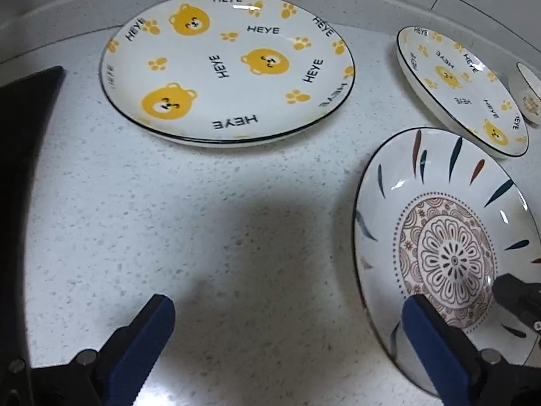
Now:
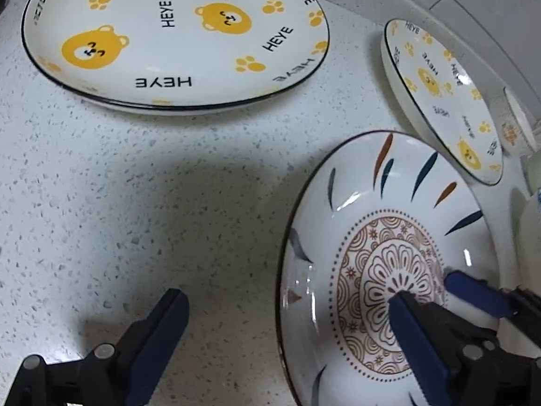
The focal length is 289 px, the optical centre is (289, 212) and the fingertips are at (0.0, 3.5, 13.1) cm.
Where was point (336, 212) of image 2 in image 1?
[388, 198]
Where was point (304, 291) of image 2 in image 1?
[374, 262]
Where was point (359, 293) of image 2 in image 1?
[418, 261]
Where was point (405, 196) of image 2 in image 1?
[442, 179]
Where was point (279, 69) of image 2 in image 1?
[321, 97]
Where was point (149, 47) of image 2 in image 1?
[214, 97]
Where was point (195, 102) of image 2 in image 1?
[264, 134]
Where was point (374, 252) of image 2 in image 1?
[425, 227]
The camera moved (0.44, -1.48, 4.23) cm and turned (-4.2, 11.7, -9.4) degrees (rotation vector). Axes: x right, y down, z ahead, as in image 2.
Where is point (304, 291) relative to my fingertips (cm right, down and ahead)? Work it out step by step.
Match in image 1: (374, 262)
Lens distortion: small
Corrected for the turn = (374, 262) rotated by (4.2, -11.7, 9.4) degrees = (305, 247)
Parallax in y = 247 − 291 = -44 px
Pixels from centre = 247 − 212 = 35 px
Depth = (focal length × move down − pixels from centre × move ahead) / parallax = (289 × (-1.48) − 35 × 4.23) / (-44) = (-427.72 − 148.05) / (-44) = -575.77 / (-44) = 13.1 cm
Right of the camera = (x − centre x) × depth / focal length = (304 − 289) × 13.1 / 289 = 0.7 cm
Down from the camera = (y − centre y) × depth / focal length = (291 − 212) × 13.1 / 289 = 3.6 cm
From the fingertips = (right, down, depth) − fingertips = (0.7, 3.6, 13.1) − (0.0, 3.5, 13.1) = (0.7, 0.1, 0.0) cm
Between the fingers? yes
